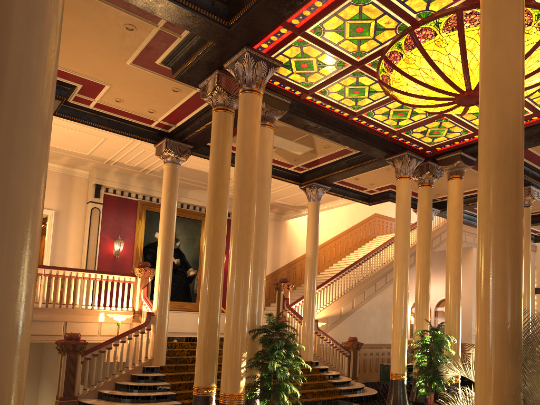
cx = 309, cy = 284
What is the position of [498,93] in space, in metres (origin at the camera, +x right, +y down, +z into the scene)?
(1.52, -1.53, 3.67)

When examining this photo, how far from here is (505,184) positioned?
359cm

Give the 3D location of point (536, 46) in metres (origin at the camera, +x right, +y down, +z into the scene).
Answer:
(3.13, -3.28, 6.32)

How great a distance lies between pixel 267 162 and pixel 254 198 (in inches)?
56.3

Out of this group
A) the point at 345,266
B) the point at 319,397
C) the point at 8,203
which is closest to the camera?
the point at 8,203

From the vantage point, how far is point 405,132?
32.9 feet

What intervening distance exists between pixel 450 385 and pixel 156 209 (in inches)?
416

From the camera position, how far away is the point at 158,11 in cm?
595

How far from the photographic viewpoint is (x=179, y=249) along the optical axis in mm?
15463

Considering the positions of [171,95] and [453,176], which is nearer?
[171,95]

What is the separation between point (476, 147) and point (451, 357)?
4767 mm

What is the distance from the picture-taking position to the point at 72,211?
1361 cm

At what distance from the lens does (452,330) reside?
10.1 meters

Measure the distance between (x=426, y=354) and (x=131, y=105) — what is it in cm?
792

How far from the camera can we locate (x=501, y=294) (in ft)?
11.5

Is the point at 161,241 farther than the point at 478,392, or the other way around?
the point at 161,241

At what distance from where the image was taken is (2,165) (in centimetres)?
140

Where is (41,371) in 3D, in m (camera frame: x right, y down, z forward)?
(-10.00, 3.31, 17.40)

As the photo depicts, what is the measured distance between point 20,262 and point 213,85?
6693mm

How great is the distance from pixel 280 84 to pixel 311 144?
2821mm

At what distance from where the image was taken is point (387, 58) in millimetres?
7062

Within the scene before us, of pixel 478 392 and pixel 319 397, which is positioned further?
pixel 319 397

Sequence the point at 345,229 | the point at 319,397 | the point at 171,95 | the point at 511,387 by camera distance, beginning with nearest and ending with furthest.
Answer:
the point at 511,387 → the point at 171,95 → the point at 319,397 → the point at 345,229
